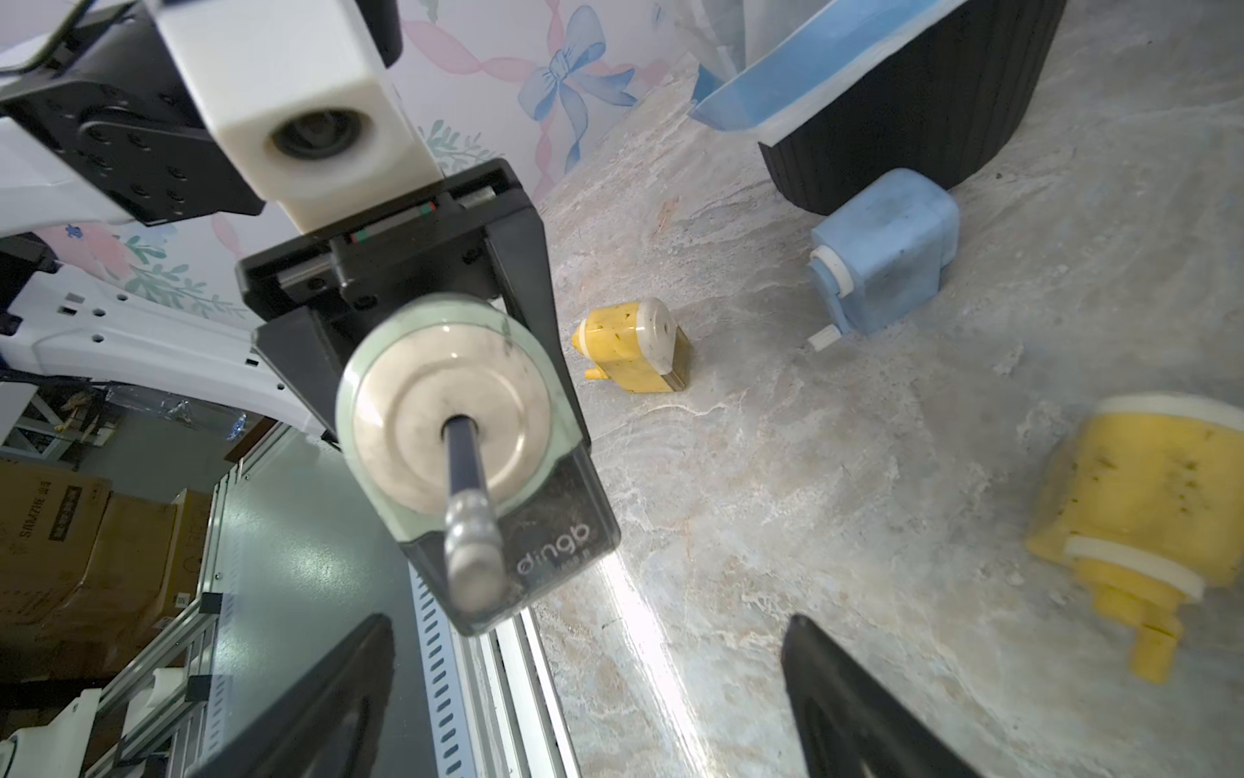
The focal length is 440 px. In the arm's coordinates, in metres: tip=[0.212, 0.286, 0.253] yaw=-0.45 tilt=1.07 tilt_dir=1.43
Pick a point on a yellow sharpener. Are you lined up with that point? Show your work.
Yellow sharpener: at (632, 338)
Going straight down, the gripper lands at: (781, 652)
Error right in the picture: about -0.057 m
Error up in the picture: about 0.194 m
Picture right, in the arm's axes = (cos(yaw), sin(yaw)) = (cos(-0.45), sin(-0.45)) = (0.900, -0.435)
Picture up, in the arm's axes = (-sin(yaw), cos(yaw)) = (0.435, 0.900)
Move = error right * picture right + error up * picture up = -0.057 * (0.900, -0.435) + 0.194 * (0.435, 0.900) = (0.033, 0.199) m
Target = tip + move = (0.212, 0.286) + (0.033, 0.199) = (0.245, 0.485) m
Length of the move = sqrt(0.033^2 + 0.199^2) = 0.202 m
Lined up (within 0.02 m)? 0.202 >= 0.02, so no
